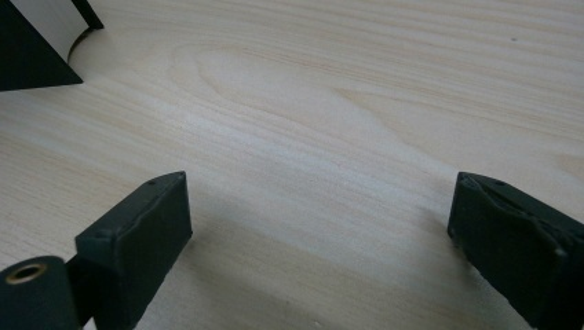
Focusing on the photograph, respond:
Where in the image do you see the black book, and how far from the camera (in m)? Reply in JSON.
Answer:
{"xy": [33, 55], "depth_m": 0.126}

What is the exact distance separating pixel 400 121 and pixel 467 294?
0.215ft

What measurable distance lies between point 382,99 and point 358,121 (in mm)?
16

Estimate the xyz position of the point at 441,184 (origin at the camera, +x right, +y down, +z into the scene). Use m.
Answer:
(0.054, 0.007, 0.107)

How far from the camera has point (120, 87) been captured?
5.40 inches

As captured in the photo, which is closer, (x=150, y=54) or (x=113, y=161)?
(x=113, y=161)

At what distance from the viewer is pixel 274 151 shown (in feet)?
0.382

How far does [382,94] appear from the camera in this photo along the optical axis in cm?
12.8

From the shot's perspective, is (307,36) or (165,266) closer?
(165,266)

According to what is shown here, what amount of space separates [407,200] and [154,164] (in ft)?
0.313

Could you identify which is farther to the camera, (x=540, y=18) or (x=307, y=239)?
(x=540, y=18)

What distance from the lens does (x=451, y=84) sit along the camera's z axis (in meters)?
0.129

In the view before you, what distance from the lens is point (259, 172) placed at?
0.370ft

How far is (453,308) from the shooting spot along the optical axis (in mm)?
88

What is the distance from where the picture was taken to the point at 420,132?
0.386 ft

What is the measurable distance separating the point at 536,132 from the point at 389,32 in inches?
3.04

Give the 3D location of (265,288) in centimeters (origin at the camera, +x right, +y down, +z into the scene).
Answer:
(-0.8, 3.9, 9.3)

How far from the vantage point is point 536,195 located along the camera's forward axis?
0.103m
